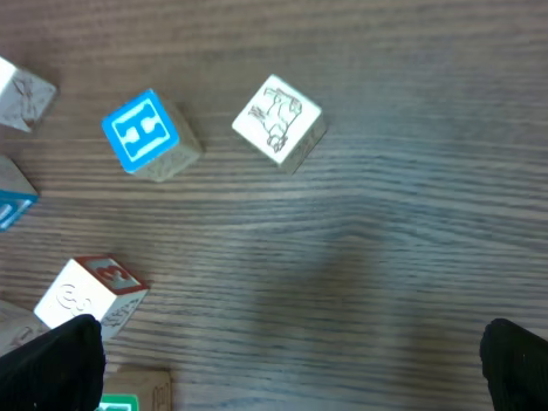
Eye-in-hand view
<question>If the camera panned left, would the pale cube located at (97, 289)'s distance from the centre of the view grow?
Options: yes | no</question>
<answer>no</answer>
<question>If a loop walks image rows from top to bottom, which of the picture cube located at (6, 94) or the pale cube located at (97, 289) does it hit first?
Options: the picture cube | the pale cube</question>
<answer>the picture cube</answer>
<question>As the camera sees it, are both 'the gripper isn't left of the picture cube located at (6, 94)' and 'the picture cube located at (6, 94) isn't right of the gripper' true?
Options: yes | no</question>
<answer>yes</answer>
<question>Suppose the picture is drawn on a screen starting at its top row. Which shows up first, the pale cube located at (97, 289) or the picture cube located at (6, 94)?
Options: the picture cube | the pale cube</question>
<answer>the picture cube</answer>
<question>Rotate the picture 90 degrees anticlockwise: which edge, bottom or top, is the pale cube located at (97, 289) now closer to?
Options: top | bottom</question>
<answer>bottom</answer>
